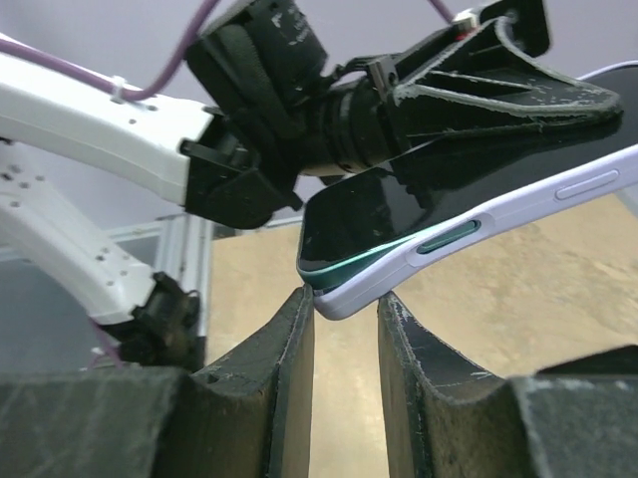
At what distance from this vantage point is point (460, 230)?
12.2 centimetres

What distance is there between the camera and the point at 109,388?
0.117 feet

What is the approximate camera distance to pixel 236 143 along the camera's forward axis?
28.4 centimetres

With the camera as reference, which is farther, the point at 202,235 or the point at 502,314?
the point at 202,235

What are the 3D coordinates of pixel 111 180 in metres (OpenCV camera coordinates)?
(-0.335, -0.094, 0.728)

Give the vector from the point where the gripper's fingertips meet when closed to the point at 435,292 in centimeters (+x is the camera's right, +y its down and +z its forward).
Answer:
(15.9, 4.9, 46.9)

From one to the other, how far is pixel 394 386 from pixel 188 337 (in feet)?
1.768

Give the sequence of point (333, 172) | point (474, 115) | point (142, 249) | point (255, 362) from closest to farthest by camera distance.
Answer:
point (255, 362) → point (474, 115) → point (333, 172) → point (142, 249)

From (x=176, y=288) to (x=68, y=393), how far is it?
1.663 feet

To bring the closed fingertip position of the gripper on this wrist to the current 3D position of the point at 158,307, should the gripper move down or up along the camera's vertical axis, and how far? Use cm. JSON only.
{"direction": "down", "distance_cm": 4.7}

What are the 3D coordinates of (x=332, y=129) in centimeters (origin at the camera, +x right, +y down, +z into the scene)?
(0.8, -6.0, 23.9)

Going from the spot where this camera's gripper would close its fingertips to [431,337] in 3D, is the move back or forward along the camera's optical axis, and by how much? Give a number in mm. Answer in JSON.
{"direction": "back", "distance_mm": 50}

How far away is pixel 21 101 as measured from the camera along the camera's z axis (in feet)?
0.922

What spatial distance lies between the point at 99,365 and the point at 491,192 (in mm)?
610

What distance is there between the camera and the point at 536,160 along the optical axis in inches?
5.01

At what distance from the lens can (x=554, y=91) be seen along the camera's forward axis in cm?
14.5

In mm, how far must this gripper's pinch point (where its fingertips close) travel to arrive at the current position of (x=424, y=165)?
65

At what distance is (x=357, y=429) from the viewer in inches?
19.58

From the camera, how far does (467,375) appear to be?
0.243 ft

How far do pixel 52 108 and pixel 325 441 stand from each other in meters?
0.417

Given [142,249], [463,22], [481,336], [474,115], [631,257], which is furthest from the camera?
[142,249]

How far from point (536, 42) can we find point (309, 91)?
0.141 metres

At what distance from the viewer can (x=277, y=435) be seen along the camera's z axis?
0.066 m

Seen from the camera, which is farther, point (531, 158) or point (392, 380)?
point (531, 158)

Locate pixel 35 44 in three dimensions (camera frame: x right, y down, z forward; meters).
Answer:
(-0.357, -0.246, 0.574)

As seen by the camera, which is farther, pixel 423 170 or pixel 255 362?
pixel 423 170

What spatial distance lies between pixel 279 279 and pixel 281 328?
570 mm
